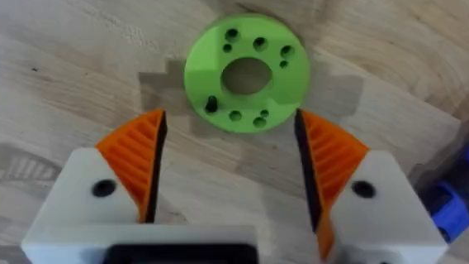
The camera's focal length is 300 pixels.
By my estimate, the green disc is 196 millimetres from the camera.
From the image, the width of the green disc is estimated at 86 millimetres.
The small dark screw at (x=212, y=105) sits 219 millimetres from the camera.
